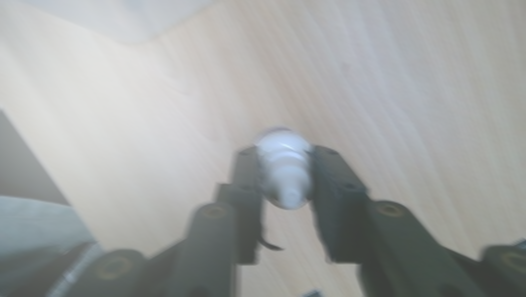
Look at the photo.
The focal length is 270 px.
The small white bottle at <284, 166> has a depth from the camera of 9.4 centimeters.
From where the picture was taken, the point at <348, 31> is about 17.8 centimeters away.
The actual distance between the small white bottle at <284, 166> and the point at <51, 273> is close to 41.3 centimeters.
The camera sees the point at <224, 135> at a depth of 18.9 centimeters.
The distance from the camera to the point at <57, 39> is 17.7 centimeters.
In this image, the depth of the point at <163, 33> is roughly 17.7 centimeters.
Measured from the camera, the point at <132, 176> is 19.3 centimeters away.
